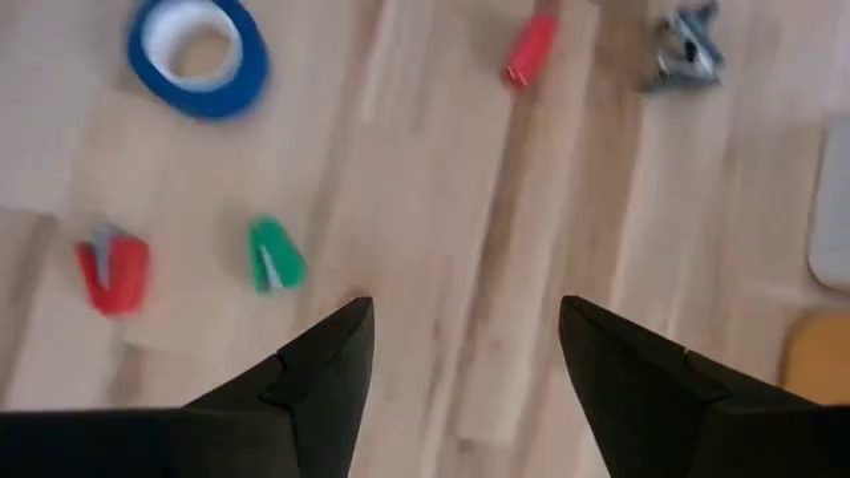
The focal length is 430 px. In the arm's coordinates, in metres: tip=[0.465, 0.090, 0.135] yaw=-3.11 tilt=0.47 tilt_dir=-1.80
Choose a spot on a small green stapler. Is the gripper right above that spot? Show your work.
Small green stapler: at (276, 255)
Where the gripper would land: (419, 293)
Error right in the image ≈ -0.075 m
Error up in the image ≈ 0.021 m
Image right, in the arm's axes = (cos(yaw), sin(yaw)) = (cos(-3.11), sin(-3.11)) = (-1.000, -0.032)
Image up, in the arm's axes = (-sin(yaw), cos(yaw)) = (0.032, -1.000)
Move = error right × image right + error up × image up = -0.075 × (-1.000, -0.032) + 0.021 × (0.032, -1.000) = (0.076, -0.019) m
Goal = tip + move = (0.465, 0.090) + (0.076, -0.019) = (0.541, 0.071) m
Distance to move = √(0.076² + (-0.019)²) = 0.078 m
Lined up (within 0.02 m)? 0.078 ≥ 0.02, so no
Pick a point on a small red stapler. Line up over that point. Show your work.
Small red stapler: at (114, 274)
Where the gripper would land: (419, 293)
Error right in the image ≈ -0.154 m
Error up in the image ≈ 0.011 m
Image right, in the arm's axes = (cos(yaw), sin(yaw)) = (cos(-3.11), sin(-3.11)) = (-1.000, -0.032)
Image up, in the arm's axes = (-sin(yaw), cos(yaw)) = (0.032, -1.000)
Move = error right × image right + error up × image up = -0.154 × (-1.000, -0.032) + 0.011 × (0.032, -1.000) = (0.154, -0.006) m
Goal = tip + move = (0.465, 0.090) + (0.154, -0.006) = (0.619, 0.084) m
Distance to move = √(0.154² + (-0.006)²) = 0.154 m
Lined up already (within 0.02 m)? 0.154 ≥ 0.02, so no
